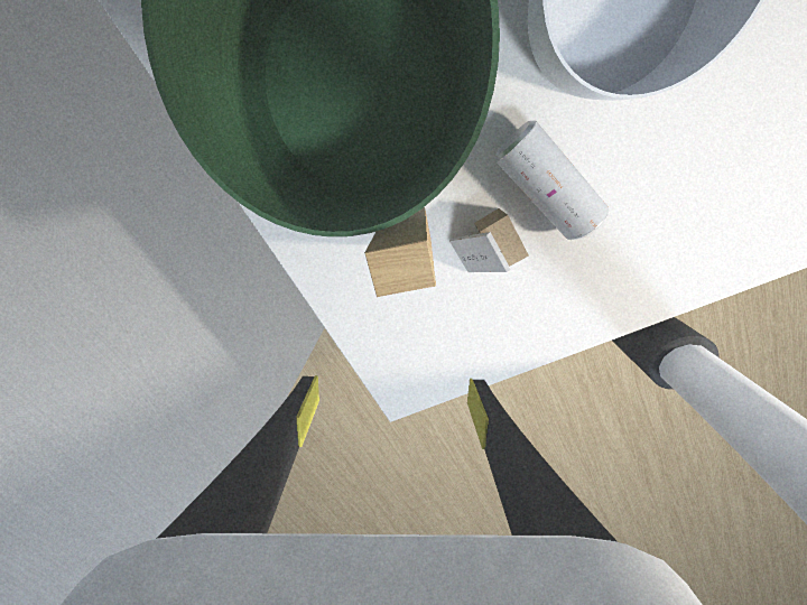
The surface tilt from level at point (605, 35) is 0 deg.
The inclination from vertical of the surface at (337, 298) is 90 deg.
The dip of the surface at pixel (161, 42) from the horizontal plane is 86 deg.
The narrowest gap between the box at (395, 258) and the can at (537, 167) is 9.2 cm.
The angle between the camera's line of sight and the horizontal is 65 deg.
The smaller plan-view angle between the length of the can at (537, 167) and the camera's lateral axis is 42 deg.
